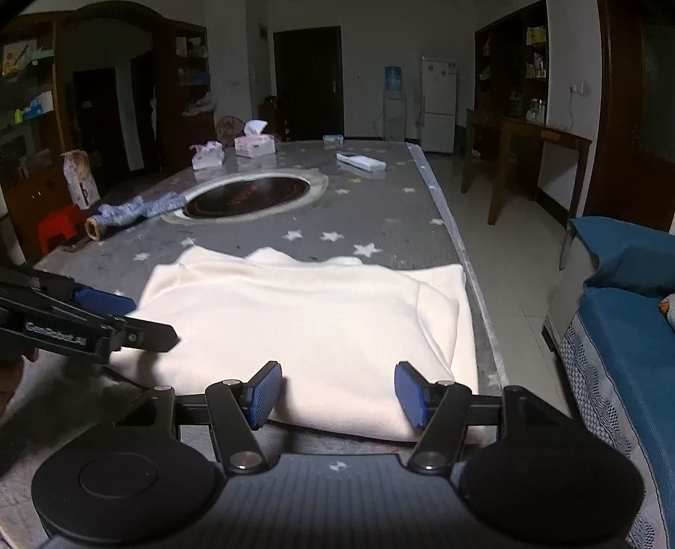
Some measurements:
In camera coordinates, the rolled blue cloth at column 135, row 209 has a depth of 47.8 cm.
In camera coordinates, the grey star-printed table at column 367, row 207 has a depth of 44.0 cm.
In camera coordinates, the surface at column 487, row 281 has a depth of 146.5 cm.
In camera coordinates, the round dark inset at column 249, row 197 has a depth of 52.7 cm.
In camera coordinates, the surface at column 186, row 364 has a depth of 17.6 cm.
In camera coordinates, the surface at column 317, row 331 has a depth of 20.4 cm.
